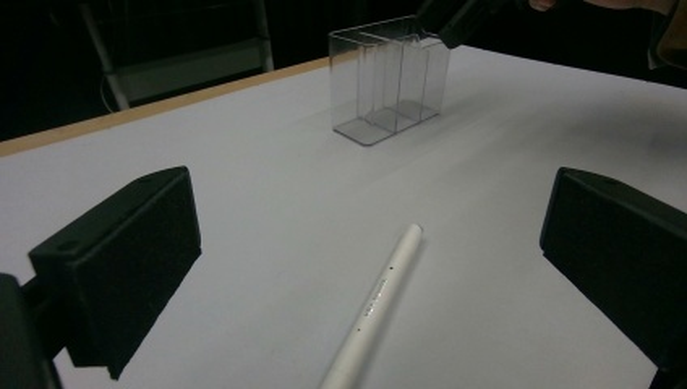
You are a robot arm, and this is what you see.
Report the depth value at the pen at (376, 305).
19.4 cm
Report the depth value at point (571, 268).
8.1 cm
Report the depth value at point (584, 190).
7.6 cm
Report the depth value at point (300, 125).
42.0 cm
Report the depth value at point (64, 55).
137.1 cm
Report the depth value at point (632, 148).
35.7 cm
